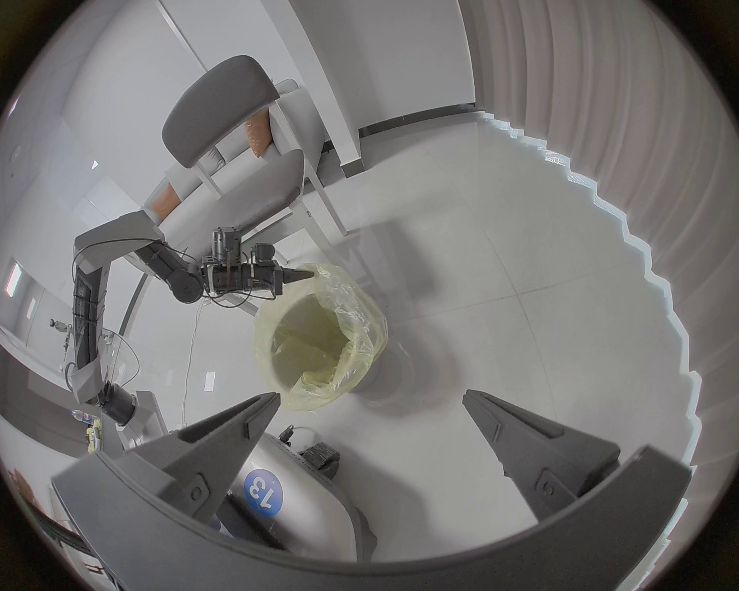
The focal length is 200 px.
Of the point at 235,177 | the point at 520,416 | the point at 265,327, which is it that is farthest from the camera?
the point at 235,177

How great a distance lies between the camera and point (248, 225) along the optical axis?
1.143 ft

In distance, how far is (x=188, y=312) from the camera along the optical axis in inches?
43.79

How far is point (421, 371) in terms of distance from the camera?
1.724 feet

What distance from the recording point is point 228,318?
914mm

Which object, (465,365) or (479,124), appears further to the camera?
(479,124)

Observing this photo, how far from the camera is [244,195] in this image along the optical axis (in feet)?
1.40

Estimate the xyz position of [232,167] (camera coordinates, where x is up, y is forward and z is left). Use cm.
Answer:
(88.1, 106.0, 94.0)

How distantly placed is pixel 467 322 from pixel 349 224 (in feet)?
2.25

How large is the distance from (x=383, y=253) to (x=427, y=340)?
14.90 inches

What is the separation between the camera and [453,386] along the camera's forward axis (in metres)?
0.48

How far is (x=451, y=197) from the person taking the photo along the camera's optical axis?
810mm

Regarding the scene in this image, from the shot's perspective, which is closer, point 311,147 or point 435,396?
point 435,396

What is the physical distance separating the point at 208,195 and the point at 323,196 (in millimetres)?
1100

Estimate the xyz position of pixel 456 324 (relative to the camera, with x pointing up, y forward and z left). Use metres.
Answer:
(-0.083, 0.553, -0.256)

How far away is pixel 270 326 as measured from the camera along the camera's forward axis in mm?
424

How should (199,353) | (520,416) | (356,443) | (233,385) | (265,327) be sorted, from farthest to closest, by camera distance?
(199,353) → (233,385) → (356,443) → (265,327) → (520,416)

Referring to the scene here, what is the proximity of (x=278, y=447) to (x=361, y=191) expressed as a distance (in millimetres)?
1161

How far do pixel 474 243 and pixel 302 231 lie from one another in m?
0.86

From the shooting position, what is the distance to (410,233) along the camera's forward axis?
2.555ft

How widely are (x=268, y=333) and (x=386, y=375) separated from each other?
337 millimetres

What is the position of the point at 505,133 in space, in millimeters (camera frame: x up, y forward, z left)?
(1140, 981, -961)

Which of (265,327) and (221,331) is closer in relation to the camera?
(265,327)
